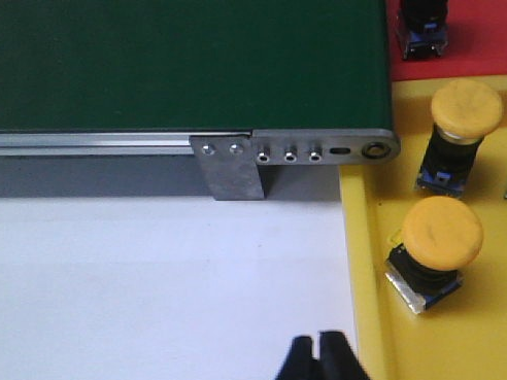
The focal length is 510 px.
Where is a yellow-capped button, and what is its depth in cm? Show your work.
Location: (442, 229)
Edge pixels: (406, 215), (478, 251)
Size in pixels = √((478 - 406)² + (251 - 215)²) = 80 px
Real size ≈ 3.7 cm
Depth = focal length × real size / size in pixels = 510 × 3.7 / 80 = 23.6 cm
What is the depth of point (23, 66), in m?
0.295
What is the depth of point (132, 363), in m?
0.292
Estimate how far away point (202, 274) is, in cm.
31.4
